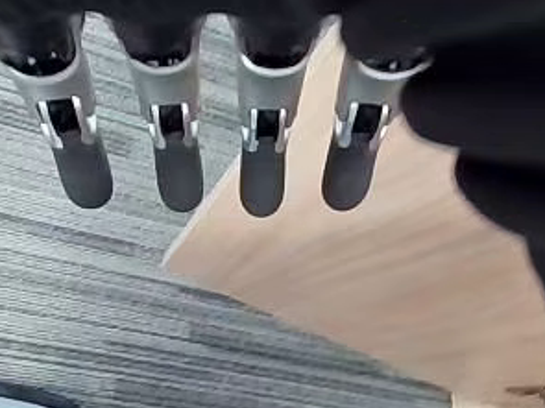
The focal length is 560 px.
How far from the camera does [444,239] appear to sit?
36.9 centimetres

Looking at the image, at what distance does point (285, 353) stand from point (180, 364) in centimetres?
13.5

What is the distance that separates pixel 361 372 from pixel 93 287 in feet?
1.162

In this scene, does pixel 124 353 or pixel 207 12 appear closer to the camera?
pixel 207 12

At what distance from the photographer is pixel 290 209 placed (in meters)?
0.396

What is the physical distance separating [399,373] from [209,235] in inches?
15.28

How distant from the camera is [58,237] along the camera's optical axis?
24.72 inches

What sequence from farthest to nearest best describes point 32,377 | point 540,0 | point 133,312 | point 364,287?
point 133,312
point 32,377
point 364,287
point 540,0

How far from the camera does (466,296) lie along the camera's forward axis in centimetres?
43.4

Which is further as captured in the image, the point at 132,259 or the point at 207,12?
the point at 132,259

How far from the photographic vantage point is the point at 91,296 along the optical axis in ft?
2.025

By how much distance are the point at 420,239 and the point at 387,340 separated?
0.782 feet

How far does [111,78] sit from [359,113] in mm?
638

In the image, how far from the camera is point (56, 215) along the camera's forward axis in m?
0.636

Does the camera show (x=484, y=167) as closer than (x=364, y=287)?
Yes

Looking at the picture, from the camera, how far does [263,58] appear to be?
132 millimetres

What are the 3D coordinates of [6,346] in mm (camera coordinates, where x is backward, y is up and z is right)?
(-565, -149, -281)

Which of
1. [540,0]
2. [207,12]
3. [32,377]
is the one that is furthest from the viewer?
[32,377]

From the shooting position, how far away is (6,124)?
2.141 ft

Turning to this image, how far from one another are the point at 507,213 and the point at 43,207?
25.14 inches

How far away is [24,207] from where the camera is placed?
0.626 metres

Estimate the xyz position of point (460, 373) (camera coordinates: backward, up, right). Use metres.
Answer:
(-0.609, -0.188, 0.209)

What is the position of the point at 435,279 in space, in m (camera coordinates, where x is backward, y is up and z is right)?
(-0.424, -0.058, 0.122)
